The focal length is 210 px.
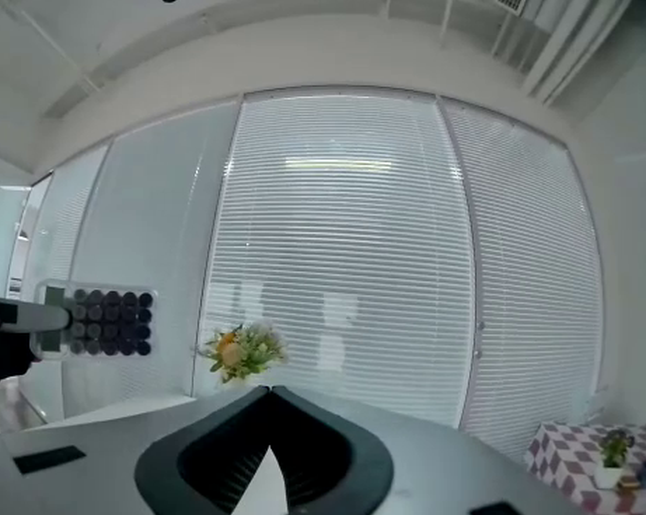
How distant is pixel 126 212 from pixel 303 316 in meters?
1.123

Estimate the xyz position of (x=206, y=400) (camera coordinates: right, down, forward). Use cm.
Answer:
(-43.7, 56.5, 63.3)

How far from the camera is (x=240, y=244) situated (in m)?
0.810

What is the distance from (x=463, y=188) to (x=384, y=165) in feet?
1.170

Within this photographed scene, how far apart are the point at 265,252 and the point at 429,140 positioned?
0.917m

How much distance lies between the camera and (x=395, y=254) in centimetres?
79.6

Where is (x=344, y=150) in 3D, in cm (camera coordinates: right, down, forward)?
(10.4, -47.6, 91.6)

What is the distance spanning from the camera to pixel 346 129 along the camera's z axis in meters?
0.949

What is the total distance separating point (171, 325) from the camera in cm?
71.7

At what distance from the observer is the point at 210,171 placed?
0.903 m

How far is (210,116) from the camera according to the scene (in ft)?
3.276

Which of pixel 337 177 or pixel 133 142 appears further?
pixel 133 142

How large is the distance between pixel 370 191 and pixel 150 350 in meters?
0.874

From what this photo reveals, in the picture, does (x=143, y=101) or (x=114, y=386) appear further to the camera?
(x=143, y=101)

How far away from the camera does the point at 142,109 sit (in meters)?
1.067

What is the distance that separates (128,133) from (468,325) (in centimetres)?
224.7

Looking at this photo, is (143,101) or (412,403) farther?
(143,101)

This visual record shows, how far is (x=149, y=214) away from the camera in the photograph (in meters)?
0.852

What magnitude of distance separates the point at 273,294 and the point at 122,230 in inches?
37.21

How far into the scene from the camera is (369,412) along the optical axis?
64.0 cm

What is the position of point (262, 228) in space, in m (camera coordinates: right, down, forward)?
(-0.239, -0.119, 0.826)
